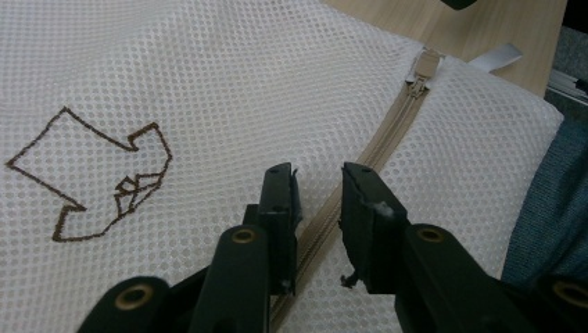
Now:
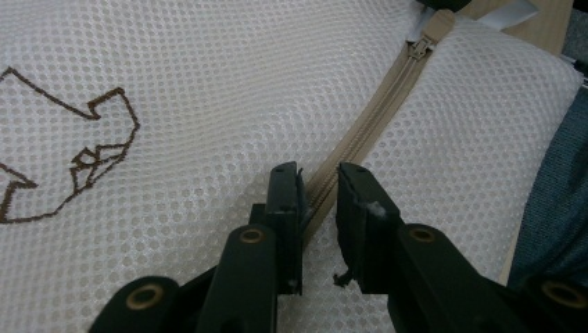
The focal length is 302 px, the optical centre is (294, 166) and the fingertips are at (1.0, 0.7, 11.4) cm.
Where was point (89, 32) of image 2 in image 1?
[130, 75]
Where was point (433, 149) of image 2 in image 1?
[431, 177]
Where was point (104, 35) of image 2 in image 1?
[142, 77]
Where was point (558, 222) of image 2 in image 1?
[548, 244]
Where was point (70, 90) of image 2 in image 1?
[113, 126]
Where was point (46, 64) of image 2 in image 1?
[94, 103]
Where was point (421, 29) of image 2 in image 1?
[414, 69]
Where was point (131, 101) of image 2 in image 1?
[164, 135]
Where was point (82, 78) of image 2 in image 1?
[123, 115]
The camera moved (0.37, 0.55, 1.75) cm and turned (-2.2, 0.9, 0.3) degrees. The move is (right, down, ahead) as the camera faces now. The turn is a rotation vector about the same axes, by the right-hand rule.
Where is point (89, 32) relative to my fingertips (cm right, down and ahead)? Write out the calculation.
Same point in image 1: (130, 75)
Lens distortion: small
With the camera's turn undone = (130, 75) rotated by (2.2, -0.9, -0.3) degrees = (121, 62)
Shift in x = 121 − 89 = 32 px
Pixels from centre = 121 − 294 = -173 px
Depth = (focal length × move right − pixels from centre × move ahead) / shift = (302 × 0.37 − (-173) × 1.75) / 32 = (111.74 − (-302.75)) / 32 = 414.49 / 32 = 13.0 cm
Right of the camera = (x − centre x) × depth / focal length = (89 − 294) × 13.0 / 302 = -8.8 cm
Down from the camera = (y − centre y) × depth / focal length = (32 − 166) × 13.0 / 302 = -5.8 cm
From the fingertips = (right, down, depth) − fingertips = (-8.8, -5.8, 13.0) − (1.0, 0.7, 11.4) = (-9.8, -6.5, 1.6) cm
If I closed now, would that point be between the fingertips? no
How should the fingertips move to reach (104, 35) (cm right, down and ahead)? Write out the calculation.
Same point in image 1: (142, 77)
Lens distortion: small
With the camera's turn undone = (142, 77) rotated by (2.2, -0.9, -0.3) degrees = (134, 64)
Shift in x = 134 − 104 = 30 px
Pixels from centre = 134 − 294 = -160 px
Depth = (focal length × move right − pixels from centre × move ahead) / shift = (302 × 0.37 − (-160) × 1.75) / 30 = (111.74 − (-280)) / 30 = 391.74 / 30 = 13.1 cm
Right of the camera = (x − centre x) × depth / focal length = (104 − 294) × 13.1 / 302 = -8.2 cm
Down from the camera = (y − centre y) × depth / focal length = (35 − 166) × 13.1 / 302 = -5.7 cm
From the fingertips = (right, down, depth) − fingertips = (-8.2, -5.7, 13.1) − (1.0, 0.7, 11.4) = (-9.2, -6.4, 1.7) cm
If I closed now, would that point be between the fingertips? no
